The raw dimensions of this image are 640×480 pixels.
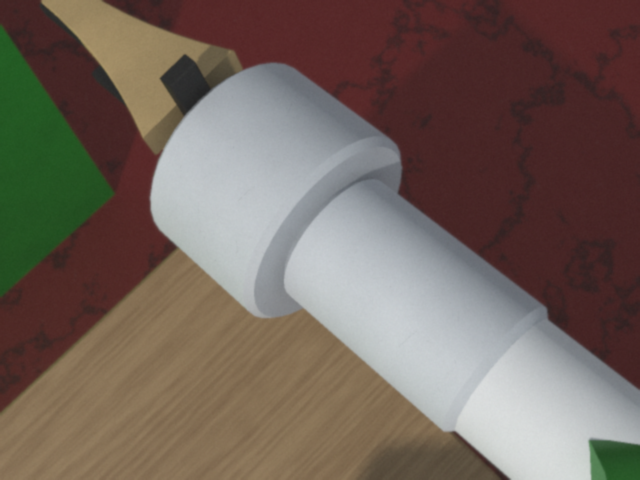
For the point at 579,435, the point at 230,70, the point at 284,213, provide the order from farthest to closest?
the point at 230,70 → the point at 284,213 → the point at 579,435

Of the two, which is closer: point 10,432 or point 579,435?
point 579,435

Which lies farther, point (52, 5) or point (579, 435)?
point (52, 5)

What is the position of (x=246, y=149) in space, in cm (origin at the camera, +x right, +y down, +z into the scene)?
(-2.3, -2.9, 29.1)

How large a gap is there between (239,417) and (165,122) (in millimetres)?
240

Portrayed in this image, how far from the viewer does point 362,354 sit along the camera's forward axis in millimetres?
292

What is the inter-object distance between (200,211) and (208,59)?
2.15 inches

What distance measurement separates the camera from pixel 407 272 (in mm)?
279

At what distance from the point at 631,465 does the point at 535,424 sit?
2.8 cm

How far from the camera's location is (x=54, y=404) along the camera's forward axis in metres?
0.506

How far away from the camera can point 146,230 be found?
1.300 metres

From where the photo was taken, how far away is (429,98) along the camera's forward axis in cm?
135.9

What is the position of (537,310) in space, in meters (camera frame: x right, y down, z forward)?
(0.066, 0.021, 0.276)

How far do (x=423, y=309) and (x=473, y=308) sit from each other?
15mm

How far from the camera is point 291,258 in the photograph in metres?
0.296

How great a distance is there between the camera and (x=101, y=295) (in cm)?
127.6

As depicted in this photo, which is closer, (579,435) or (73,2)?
(579,435)

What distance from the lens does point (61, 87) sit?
4.438ft

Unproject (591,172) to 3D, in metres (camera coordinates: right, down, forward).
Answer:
(0.397, -0.099, 1.334)

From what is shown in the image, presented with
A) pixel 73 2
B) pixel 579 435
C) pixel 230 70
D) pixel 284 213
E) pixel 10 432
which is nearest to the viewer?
pixel 579 435

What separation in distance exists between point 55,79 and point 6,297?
0.333m

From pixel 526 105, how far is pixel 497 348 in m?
1.147

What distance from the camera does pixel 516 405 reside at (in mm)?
261
